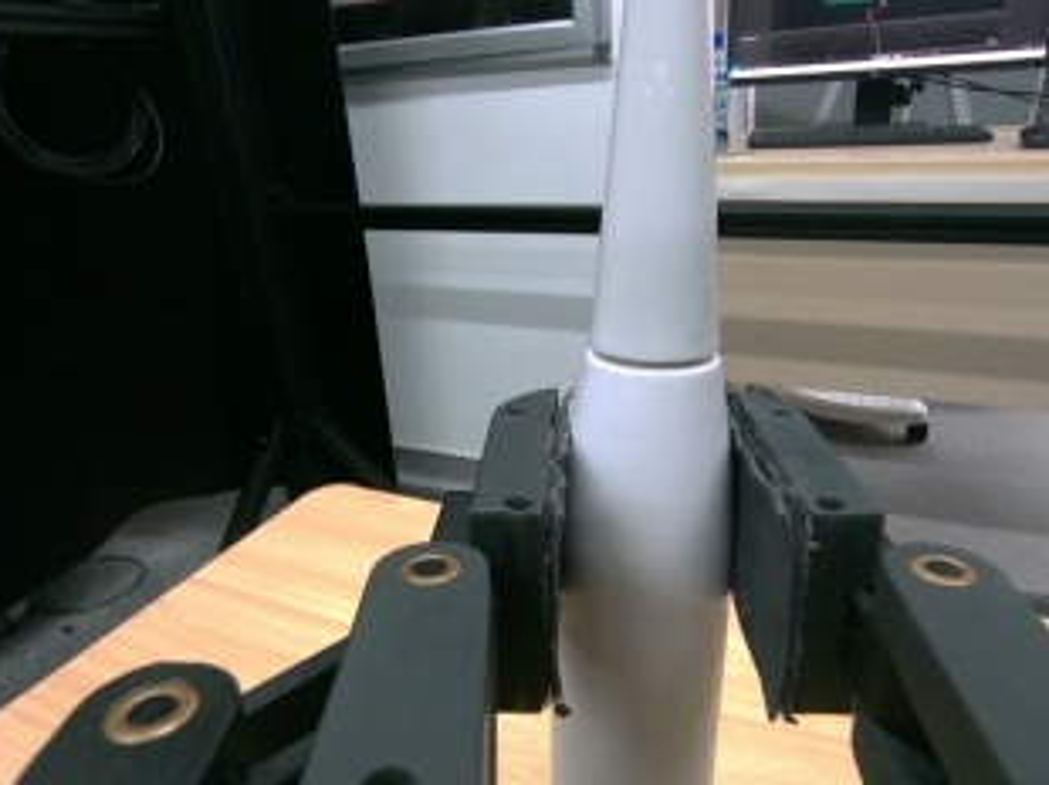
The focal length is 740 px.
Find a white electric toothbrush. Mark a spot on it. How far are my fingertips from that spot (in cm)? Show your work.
Where the fingertips would meet: at (635, 448), depth ≈ 11.2 cm
White electric toothbrush: at (644, 593), depth ≈ 9.3 cm
Forward = object depth - fingertip depth = 9.3 - 11.2 = -1.9 cm
Right of the fingertips ≈ 0.0 cm
Down from the fingertips ≈ 1.7 cm
Straight-line distance = √(forward² + right² + down²) = √((-1.9)² + 0.0² + 1.7²) = 2.5 cm
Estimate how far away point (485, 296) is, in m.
1.532
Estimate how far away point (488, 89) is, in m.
1.338
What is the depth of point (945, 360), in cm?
128.4
